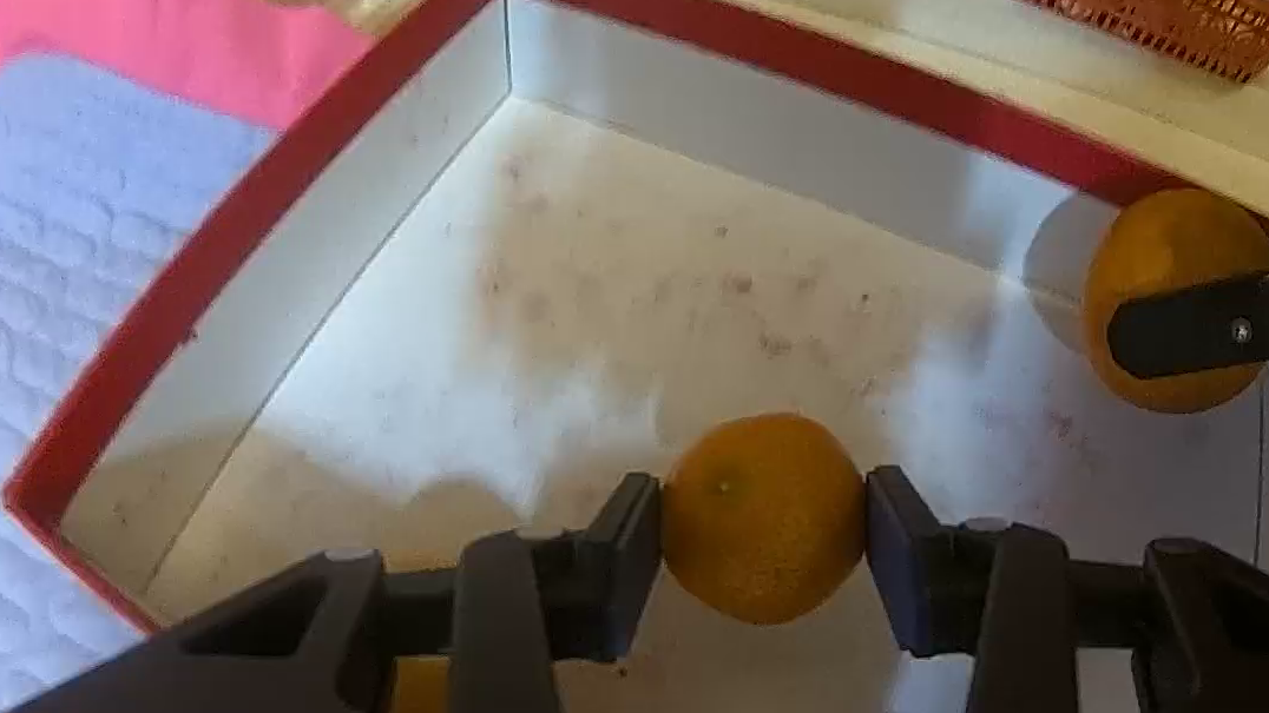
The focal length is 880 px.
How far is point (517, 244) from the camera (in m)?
0.27
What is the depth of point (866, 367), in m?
0.26
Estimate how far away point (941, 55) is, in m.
0.48
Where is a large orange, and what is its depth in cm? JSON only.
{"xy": [761, 512], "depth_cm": 13.8}
